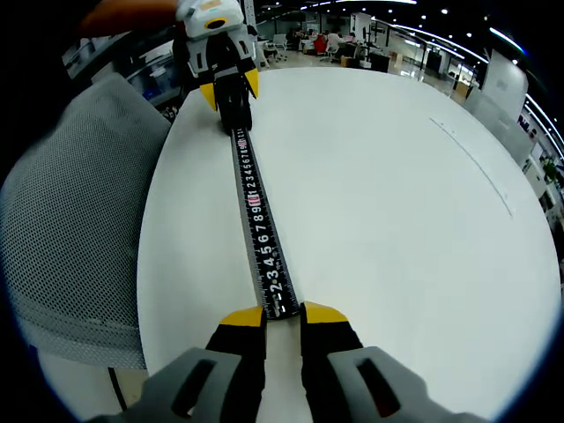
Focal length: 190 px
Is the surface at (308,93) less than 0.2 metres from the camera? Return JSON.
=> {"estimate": false}
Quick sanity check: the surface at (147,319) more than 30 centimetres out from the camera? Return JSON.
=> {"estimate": false}
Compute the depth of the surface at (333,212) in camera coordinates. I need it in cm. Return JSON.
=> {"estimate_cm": 17.0}
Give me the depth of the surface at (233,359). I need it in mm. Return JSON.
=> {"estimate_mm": 53}
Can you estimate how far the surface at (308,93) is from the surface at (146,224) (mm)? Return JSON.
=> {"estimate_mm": 385}
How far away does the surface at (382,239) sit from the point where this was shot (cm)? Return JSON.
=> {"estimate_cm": 15.3}
